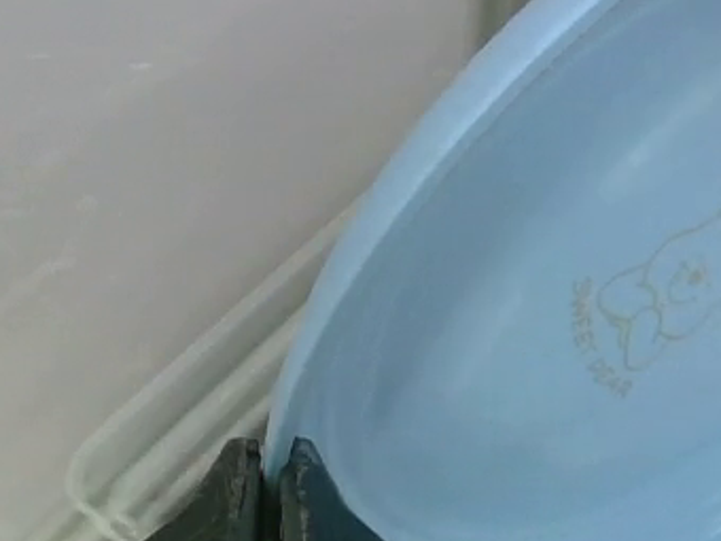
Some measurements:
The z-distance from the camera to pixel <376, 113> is 54.1 centimeters.
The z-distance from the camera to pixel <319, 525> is 9.9 centimeters.
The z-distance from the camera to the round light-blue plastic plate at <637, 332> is 19.1 centimeters.
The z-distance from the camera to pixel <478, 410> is 18.0 centimeters.
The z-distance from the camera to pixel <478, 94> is 10.6 centimeters.
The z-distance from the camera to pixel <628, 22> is 13.7 centimeters.
